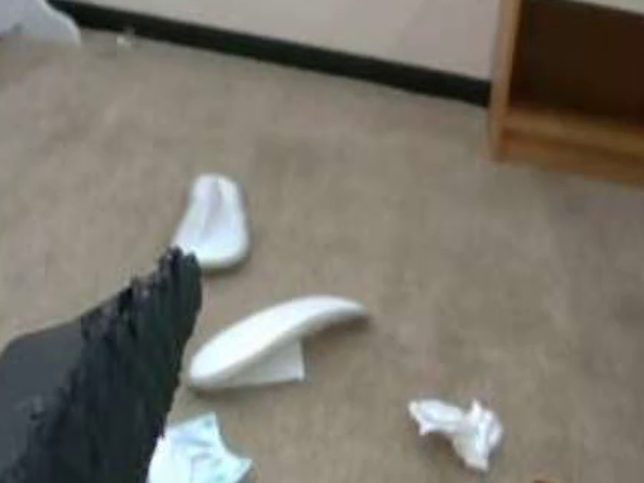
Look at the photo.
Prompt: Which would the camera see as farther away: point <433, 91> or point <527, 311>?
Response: Of the pair point <433, 91> and point <527, 311>, the one farther out is point <433, 91>.

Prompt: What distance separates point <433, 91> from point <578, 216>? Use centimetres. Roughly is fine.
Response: The actual distance between point <433, 91> and point <578, 216> is close to 58 centimetres.

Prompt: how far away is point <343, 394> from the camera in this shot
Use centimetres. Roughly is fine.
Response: Point <343, 394> appears at a camera distance of 90 centimetres.

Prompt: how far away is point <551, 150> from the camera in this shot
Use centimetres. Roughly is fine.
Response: The camera sees point <551, 150> at a depth of 153 centimetres.

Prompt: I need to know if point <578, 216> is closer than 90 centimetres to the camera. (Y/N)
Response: N.

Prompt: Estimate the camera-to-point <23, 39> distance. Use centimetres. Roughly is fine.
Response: Point <23, 39> appears at a camera distance of 184 centimetres.

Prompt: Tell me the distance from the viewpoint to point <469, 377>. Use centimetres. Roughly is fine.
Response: Point <469, 377> has a depth from the camera of 94 centimetres.

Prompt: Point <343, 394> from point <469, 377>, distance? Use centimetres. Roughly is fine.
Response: The 3D distance between point <343, 394> and point <469, 377> comes to 17 centimetres.

